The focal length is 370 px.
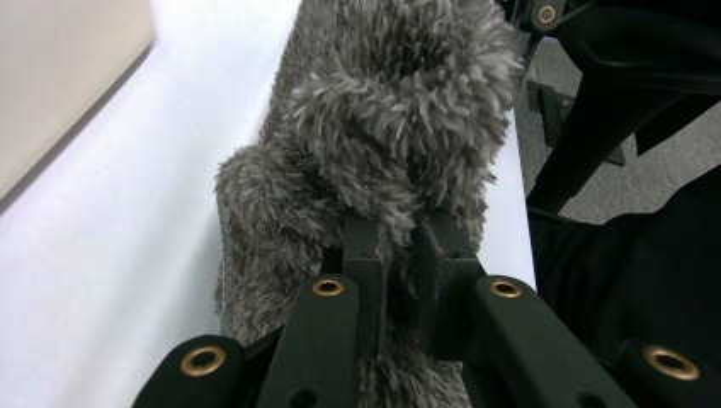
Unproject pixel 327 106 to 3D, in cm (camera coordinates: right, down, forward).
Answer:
(-0.8, -2.5, 9.4)

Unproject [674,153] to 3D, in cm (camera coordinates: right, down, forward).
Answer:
(112.4, -17.6, 130.0)

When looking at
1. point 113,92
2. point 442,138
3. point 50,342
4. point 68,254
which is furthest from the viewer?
point 113,92

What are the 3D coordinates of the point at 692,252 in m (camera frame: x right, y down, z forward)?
(0.259, 0.038, 0.284)

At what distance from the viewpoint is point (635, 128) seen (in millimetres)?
411

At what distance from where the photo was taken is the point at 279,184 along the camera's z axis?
113 mm

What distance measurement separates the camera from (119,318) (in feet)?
0.576

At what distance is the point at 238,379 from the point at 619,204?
4.427 feet

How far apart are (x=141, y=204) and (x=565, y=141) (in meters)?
0.461

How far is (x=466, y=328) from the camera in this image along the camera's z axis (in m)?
0.078

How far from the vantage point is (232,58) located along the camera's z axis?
0.911 ft

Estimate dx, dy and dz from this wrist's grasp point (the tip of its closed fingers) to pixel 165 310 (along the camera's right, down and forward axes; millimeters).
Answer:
(-106, 46, 69)

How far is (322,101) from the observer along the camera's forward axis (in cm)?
9.4

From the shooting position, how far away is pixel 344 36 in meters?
0.104

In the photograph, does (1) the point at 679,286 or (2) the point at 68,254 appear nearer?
(2) the point at 68,254

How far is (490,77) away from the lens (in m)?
0.088

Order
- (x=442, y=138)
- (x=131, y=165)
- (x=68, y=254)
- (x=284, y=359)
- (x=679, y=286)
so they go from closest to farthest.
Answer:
(x=284, y=359), (x=442, y=138), (x=68, y=254), (x=131, y=165), (x=679, y=286)

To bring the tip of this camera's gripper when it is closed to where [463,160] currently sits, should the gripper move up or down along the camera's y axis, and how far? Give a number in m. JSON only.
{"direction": "up", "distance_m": 0.017}

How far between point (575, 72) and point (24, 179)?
173.7 centimetres

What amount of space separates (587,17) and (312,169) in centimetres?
36.7

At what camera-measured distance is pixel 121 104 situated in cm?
23.8

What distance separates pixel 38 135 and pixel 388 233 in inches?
8.16

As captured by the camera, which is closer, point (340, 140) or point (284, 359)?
point (284, 359)

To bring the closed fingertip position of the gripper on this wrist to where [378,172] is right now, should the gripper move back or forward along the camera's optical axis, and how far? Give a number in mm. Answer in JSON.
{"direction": "back", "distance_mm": 17}

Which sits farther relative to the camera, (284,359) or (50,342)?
(50,342)

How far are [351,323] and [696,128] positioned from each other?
1893 mm

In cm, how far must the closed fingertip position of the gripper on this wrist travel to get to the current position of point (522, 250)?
15.9
